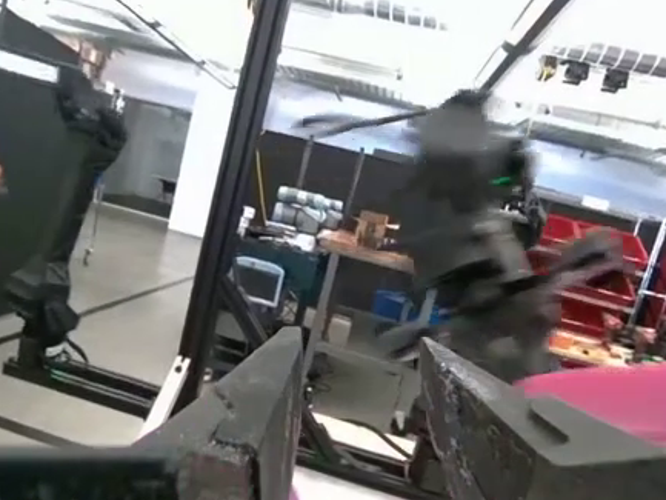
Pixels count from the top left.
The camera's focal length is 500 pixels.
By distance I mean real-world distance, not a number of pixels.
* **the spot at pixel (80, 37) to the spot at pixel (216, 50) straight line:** 1.25 meters
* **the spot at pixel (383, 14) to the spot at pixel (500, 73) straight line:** 1.07 meters
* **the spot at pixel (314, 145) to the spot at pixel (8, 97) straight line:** 2.59 meters
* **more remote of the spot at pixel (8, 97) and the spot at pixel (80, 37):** the spot at pixel (80, 37)
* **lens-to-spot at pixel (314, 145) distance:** 4.55 meters
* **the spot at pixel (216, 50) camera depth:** 4.68 meters
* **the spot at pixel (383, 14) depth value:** 3.78 meters
